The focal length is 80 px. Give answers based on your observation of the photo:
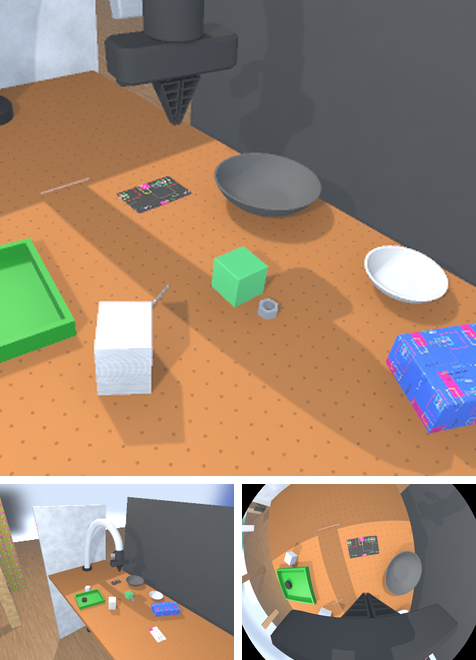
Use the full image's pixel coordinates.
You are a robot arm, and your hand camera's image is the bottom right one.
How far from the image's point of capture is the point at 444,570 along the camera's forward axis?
27.1 cm

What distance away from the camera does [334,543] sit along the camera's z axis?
20.7 cm

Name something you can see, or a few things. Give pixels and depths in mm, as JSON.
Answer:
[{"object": "cube", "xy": [290, 558], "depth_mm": 178}, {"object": "bowl", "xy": [403, 573], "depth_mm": 243}, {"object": "card", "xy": [363, 546], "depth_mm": 214}, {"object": "tray", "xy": [297, 584], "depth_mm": 233}, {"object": "cap", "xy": [288, 584], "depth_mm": 219}]

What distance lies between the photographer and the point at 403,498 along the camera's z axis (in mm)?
387

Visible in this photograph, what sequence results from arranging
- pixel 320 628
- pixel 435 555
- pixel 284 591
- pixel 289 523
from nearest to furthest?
pixel 320 628
pixel 289 523
pixel 284 591
pixel 435 555

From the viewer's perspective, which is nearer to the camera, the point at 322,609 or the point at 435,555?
the point at 322,609

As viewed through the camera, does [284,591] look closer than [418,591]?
Yes

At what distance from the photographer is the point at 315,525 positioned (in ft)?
0.609

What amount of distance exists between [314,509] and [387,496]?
0.240 meters

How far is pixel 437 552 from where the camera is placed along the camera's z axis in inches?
11.94

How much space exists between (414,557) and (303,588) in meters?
0.396

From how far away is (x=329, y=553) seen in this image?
0.214 meters

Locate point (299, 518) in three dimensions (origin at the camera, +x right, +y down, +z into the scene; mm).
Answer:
(-198, -175, 170)

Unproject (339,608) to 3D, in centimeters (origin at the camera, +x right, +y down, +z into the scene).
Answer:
(-7.2, 13.6, 27.4)

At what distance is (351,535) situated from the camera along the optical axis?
20.4 cm

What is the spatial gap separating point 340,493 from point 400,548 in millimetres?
260

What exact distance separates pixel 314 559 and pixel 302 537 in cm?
8.4

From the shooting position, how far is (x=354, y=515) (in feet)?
0.610
